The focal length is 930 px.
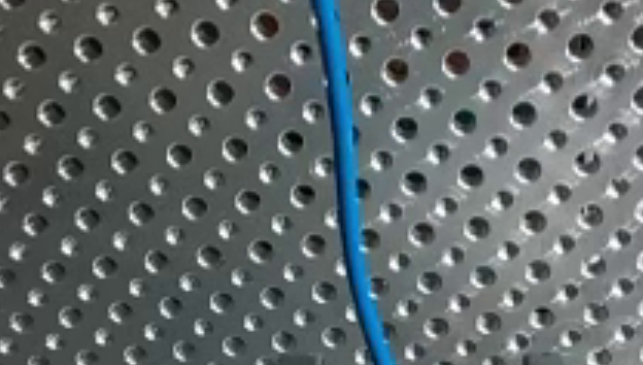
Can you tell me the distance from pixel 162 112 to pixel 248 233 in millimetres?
52

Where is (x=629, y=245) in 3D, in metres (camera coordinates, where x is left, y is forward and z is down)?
(-0.109, 0.322, 0.022)

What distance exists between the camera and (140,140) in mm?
334

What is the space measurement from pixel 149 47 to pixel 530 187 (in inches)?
5.38

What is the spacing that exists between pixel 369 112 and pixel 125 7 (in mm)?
85

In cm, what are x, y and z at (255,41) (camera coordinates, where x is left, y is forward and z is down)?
(2.1, 31.4, -4.5)

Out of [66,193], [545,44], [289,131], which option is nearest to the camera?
[545,44]

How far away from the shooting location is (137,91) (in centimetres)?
32.7

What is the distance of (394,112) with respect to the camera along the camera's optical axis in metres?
0.317

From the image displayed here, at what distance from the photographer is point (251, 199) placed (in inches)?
13.46

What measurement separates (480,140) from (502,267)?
0.162 ft

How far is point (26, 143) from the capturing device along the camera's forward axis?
34.2cm

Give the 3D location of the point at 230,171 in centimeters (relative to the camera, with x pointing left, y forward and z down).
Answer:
(3.2, 33.4, -0.4)

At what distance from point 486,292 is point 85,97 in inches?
6.15

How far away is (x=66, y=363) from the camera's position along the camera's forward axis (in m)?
0.377

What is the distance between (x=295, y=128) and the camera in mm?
324

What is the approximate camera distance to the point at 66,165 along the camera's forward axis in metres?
0.345

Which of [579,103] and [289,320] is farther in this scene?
[289,320]

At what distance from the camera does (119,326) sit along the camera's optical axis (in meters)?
0.366

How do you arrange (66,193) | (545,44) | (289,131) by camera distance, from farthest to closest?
1. (66,193)
2. (289,131)
3. (545,44)

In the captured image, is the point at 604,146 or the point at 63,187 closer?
the point at 604,146

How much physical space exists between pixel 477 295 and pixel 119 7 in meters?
0.157

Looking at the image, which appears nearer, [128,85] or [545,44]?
[545,44]
